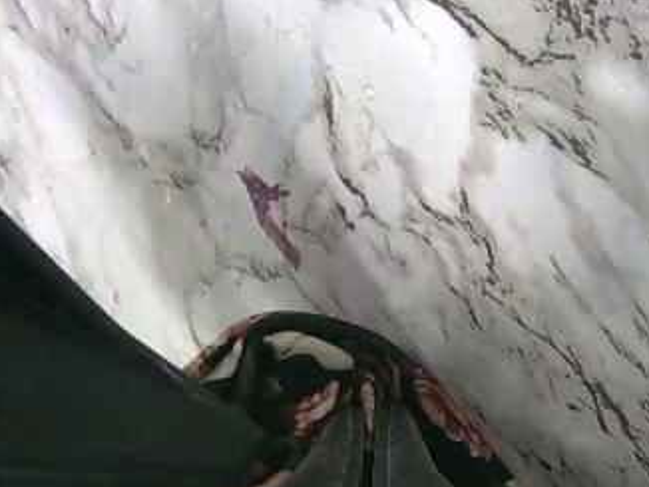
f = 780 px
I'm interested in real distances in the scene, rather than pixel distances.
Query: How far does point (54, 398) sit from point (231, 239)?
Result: roughly 9.6 cm
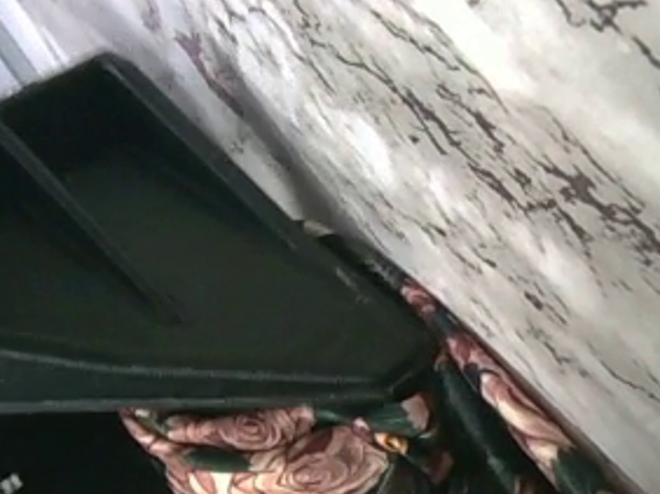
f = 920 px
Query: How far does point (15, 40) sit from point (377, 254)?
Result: roughly 46.0 cm
